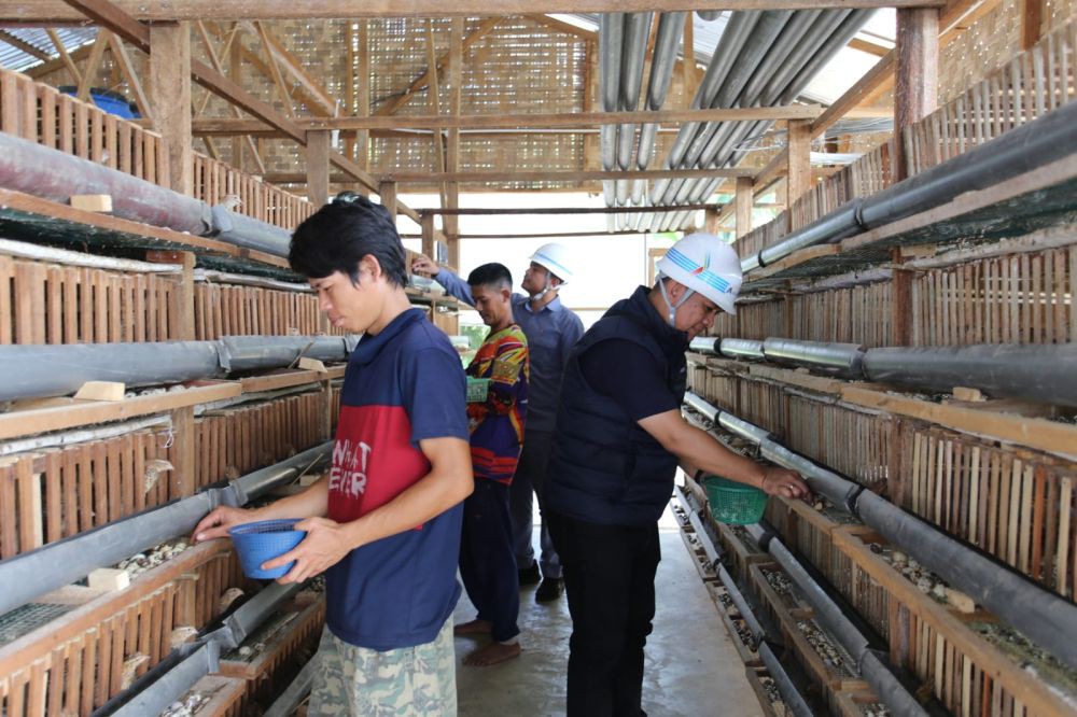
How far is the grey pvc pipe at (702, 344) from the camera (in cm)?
587.9
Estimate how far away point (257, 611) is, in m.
2.68
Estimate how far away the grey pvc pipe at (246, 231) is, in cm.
271.5
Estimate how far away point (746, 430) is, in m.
4.35
